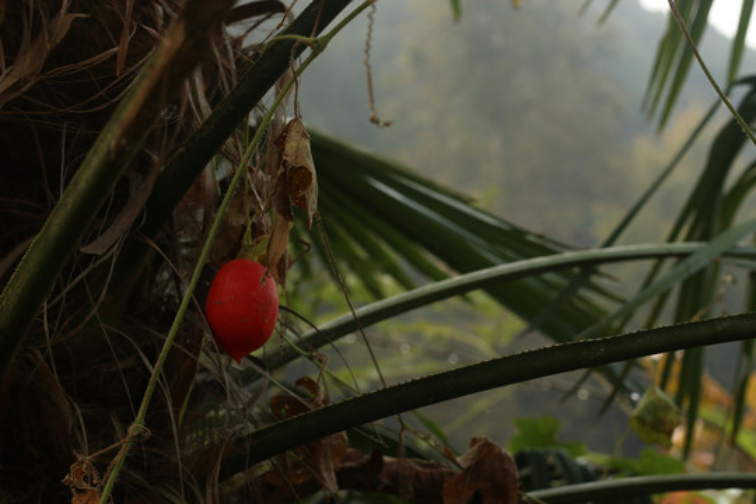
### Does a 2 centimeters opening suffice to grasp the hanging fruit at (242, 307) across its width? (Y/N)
N

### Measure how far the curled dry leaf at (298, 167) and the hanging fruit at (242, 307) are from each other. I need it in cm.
9.1

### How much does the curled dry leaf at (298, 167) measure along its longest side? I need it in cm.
6.2

